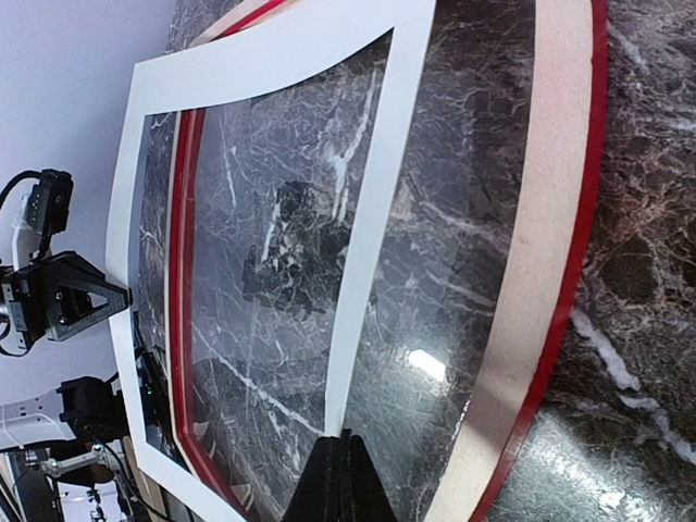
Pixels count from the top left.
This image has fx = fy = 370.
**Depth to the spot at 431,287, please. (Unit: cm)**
Somewhere near 13.0 cm.

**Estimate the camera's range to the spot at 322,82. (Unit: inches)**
6.8 in or so.

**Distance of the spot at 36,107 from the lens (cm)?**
40.6 cm, roughly.

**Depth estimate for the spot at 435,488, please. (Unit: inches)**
Around 5.0 in.

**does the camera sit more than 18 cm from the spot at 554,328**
No

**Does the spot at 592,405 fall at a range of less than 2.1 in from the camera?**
No

